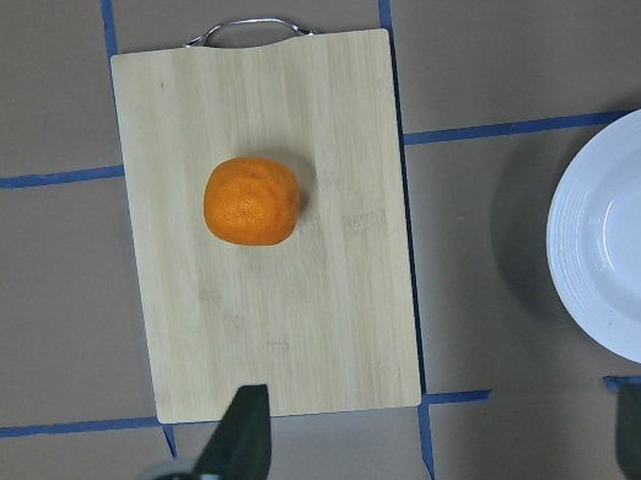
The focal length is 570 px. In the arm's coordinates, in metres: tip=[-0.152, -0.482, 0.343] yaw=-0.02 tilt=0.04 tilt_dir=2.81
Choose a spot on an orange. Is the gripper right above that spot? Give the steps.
Orange: pixel (252, 193)
Where the gripper would land: (423, 223)
Offset right in the picture ≈ -0.131 m
Offset up in the picture ≈ 0.034 m
Picture right, in the arm's axes = (cos(yaw), sin(yaw)) = (cos(-0.02), sin(-0.02)) = (1.000, -0.020)
Picture up, in the arm's axes = (-sin(yaw), cos(yaw)) = (0.020, 1.000)
Move = offset right × picture right + offset up × picture up = -0.131 × (1.000, -0.020) + 0.034 × (0.020, 1.000) = (-0.130, 0.037) m
Target = tip + move = (-0.152, -0.482) + (-0.130, 0.037) = (-0.282, -0.445) m
Length of the move = √((-0.130)² + 0.037²) = 0.135 m
Lined up (within 0.02 m)? 0.135 ≥ 0.02, so no
